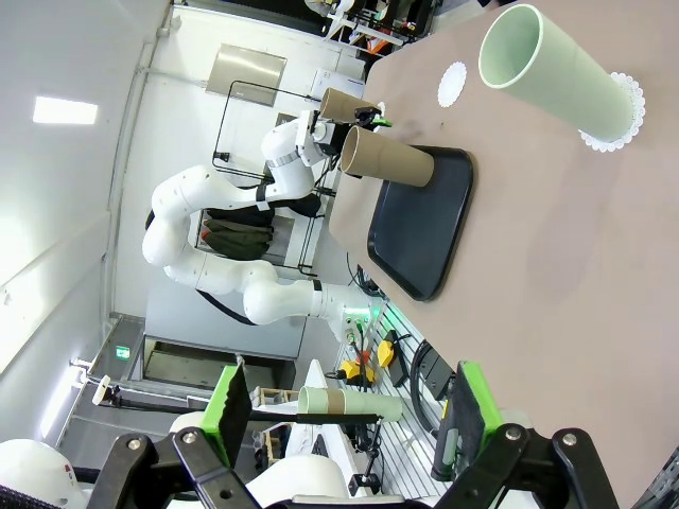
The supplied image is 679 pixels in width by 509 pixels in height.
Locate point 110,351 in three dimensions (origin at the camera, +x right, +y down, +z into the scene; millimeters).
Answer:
(-2935, 1073, 4187)

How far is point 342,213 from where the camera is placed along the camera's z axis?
1.180 metres

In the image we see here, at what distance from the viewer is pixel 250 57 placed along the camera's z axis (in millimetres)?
3971

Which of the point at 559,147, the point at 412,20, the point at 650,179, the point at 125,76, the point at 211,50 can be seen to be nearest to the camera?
the point at 650,179

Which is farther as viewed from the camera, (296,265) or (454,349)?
(296,265)

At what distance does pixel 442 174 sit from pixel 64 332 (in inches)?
143.23

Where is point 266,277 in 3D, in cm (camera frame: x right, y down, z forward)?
(-21.2, 2.9, 106.3)

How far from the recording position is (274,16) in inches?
155.43

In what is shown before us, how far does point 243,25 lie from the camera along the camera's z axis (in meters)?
3.839

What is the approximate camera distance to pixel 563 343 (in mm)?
358

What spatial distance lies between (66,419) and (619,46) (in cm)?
413.6

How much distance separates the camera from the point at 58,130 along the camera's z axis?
2126 mm

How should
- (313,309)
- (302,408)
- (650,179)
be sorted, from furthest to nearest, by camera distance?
(313,309) > (302,408) > (650,179)

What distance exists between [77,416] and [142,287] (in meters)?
1.985

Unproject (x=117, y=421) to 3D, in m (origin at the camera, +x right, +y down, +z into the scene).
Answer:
(-2.123, 1.458, 2.990)

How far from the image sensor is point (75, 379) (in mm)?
3047

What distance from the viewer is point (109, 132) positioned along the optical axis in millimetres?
3188

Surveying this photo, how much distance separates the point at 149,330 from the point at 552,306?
466.7cm

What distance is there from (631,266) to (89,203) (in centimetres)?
395.8

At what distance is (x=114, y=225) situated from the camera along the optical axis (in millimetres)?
3993

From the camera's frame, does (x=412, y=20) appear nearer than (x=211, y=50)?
Yes

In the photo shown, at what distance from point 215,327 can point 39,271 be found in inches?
97.04
